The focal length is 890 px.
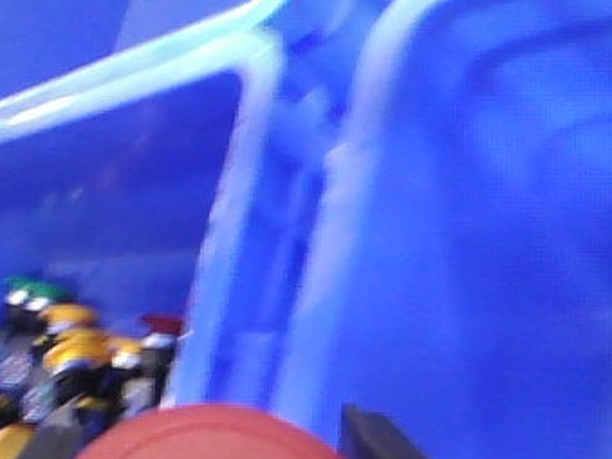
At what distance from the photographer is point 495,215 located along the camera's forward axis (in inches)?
12.35

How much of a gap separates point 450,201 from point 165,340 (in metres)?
0.257

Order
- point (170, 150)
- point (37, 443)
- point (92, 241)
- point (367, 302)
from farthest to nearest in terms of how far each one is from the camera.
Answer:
point (92, 241) → point (170, 150) → point (367, 302) → point (37, 443)

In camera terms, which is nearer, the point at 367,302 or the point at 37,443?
the point at 37,443

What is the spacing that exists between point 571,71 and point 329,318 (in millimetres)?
117

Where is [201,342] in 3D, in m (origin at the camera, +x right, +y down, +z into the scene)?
(-0.034, 0.037, 0.287)

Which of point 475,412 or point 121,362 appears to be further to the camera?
point 121,362

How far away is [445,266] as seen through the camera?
290mm

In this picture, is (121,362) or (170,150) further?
(121,362)

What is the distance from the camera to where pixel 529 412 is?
0.321 meters

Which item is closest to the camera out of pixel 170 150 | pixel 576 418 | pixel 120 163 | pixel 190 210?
pixel 576 418

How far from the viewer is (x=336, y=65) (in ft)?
1.160

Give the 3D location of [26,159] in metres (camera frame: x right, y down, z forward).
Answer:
(-0.154, -0.039, 0.478)

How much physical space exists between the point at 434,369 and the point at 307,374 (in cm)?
5.0

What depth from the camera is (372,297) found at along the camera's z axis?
26.2 cm

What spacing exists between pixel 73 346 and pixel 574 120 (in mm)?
327

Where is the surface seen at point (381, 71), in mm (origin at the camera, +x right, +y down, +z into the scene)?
(23, -49, 282)

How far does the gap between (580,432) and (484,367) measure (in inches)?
2.61

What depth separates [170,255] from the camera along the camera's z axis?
1.895 feet

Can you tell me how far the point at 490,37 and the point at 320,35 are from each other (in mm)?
79

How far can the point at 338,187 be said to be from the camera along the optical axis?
0.272 meters

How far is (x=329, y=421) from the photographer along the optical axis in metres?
0.245

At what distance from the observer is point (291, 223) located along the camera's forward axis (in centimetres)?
31.9
